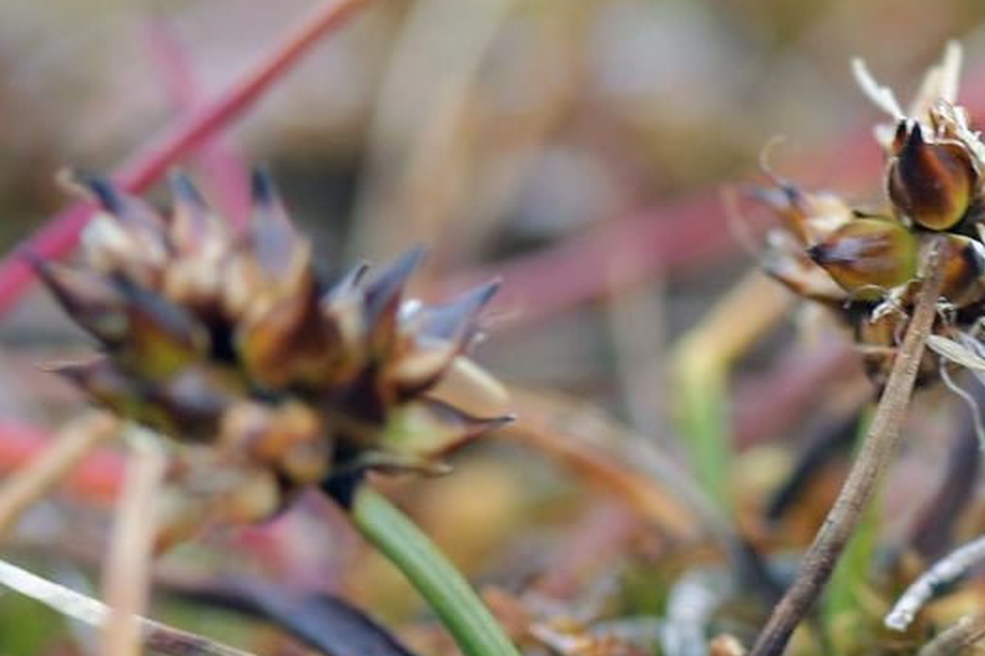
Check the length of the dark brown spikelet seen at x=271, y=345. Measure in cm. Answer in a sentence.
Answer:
It's about 1.3 cm long.
